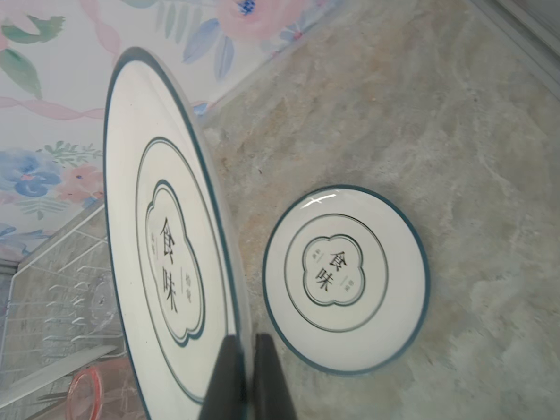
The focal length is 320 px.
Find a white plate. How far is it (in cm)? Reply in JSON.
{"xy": [346, 273], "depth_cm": 34.2}
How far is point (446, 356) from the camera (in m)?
0.274
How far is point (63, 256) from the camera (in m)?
0.743
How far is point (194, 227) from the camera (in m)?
0.127
